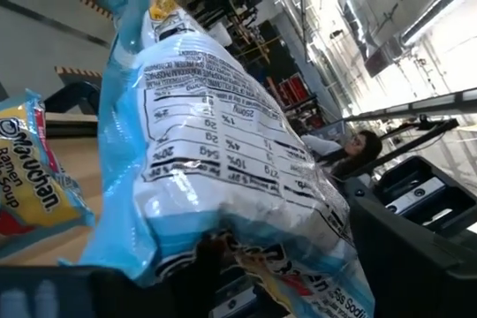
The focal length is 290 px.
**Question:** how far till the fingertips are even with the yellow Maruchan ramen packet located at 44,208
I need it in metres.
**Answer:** 0.119 metres

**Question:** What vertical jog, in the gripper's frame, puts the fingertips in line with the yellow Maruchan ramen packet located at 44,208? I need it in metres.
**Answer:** down: 0.067 metres

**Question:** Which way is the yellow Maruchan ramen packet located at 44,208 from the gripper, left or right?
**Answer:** left

